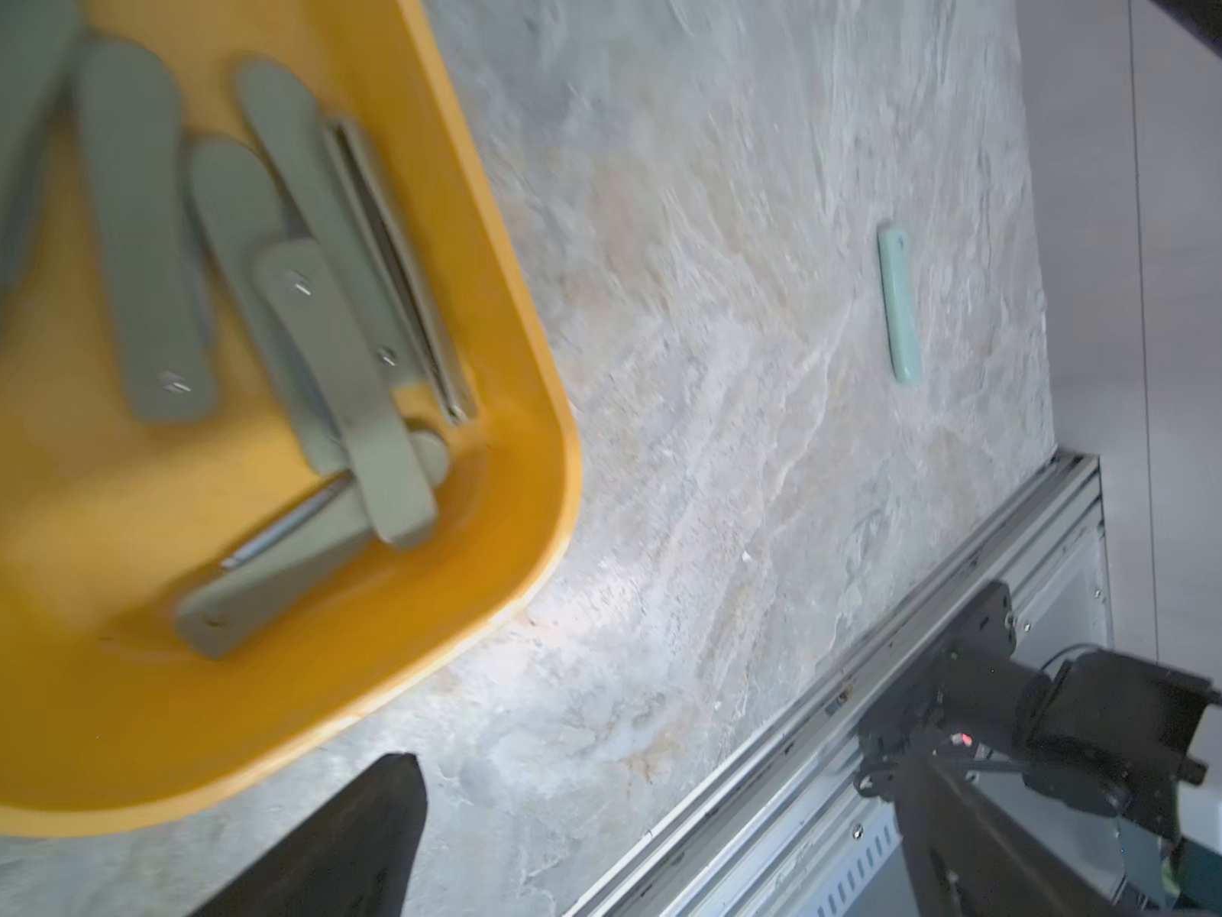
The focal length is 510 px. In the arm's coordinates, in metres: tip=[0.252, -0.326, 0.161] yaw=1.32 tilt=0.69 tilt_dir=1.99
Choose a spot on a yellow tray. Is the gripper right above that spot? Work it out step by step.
Yellow tray: at (104, 730)
Going straight down, the gripper lands at: (475, 587)
Offset right in the image ≈ -0.104 m
Offset up in the image ≈ -0.015 m
Image right, in the arm's axes = (cos(yaw), sin(yaw)) = (cos(1.32), sin(1.32)) = (0.248, 0.969)
Image up, in the arm's axes = (-sin(yaw), cos(yaw)) = (-0.969, 0.248)
Move = offset right × image right + offset up × image up = -0.104 × (0.248, 0.969) + (-0.015) × (-0.969, 0.248) = (-0.011, -0.104) m
Goal = tip + move = (0.252, -0.326) + (-0.011, -0.104) = (0.241, -0.430) m
Distance to move = √((-0.011)² + (-0.104)²) = 0.105 m
Lined up (within 0.02 m)? 0.105 ≥ 0.02, so no
